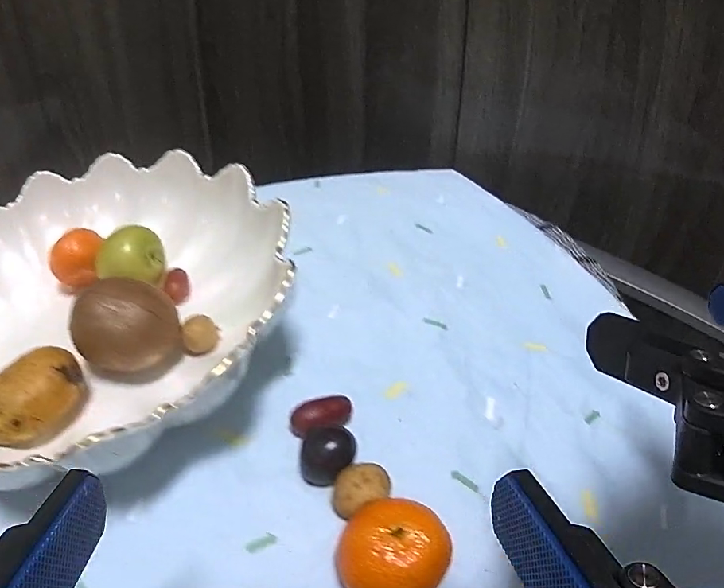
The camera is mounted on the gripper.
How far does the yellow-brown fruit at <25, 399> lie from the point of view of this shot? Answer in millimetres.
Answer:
197 mm or so.
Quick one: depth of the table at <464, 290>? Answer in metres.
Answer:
0.340 m.
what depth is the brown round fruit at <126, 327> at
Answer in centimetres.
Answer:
Close to 23.2 cm.
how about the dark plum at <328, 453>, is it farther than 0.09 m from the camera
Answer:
Yes.
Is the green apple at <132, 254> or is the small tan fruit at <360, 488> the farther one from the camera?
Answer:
The green apple sits farther back.
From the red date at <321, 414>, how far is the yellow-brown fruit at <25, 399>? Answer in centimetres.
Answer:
Around 15.3 cm.
